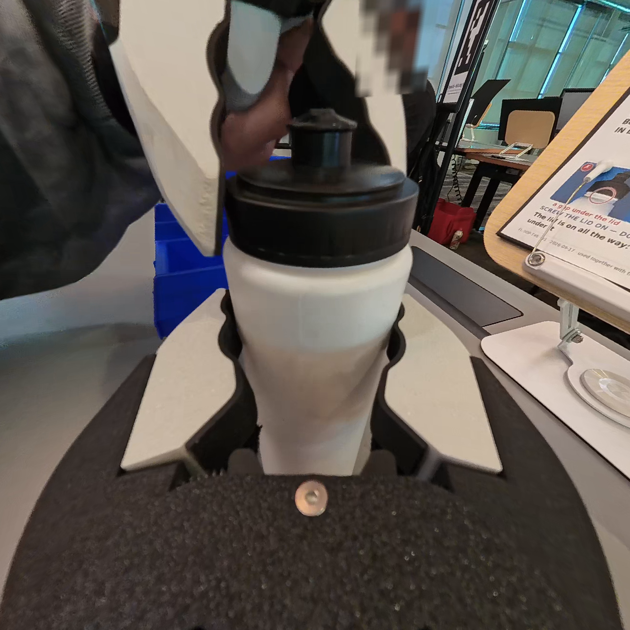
Can you tell how far the point at column 540, row 409 is from the camera (millimetres)? Roughly is fine.
Answer:
266
How far away does the point at column 475, row 246 sit from the point where this was shot (millimetres)? Roughly is fine.
Answer:
2394
What's the depth of the wooden board @ column 513, row 208 in this frame (millimetres)? Roughly is fine.
Answer:
264
Please report the distance between the lens and the white bottle @ column 317, row 341. I need it in millimetres. Roughly is fine.
Answer:
88
Quick one: depth of the blue bin @ column 184, row 272 (millimetres)? Roughly is fine.
Answer:
234
Need the farther of the point at column 304, row 61 and the white stand @ column 532, row 361 from the camera.
Answer:
white stand @ column 532, row 361
The point at column 534, row 11 — depth (millimetres)? Roughly is fine.
Answer:
4618
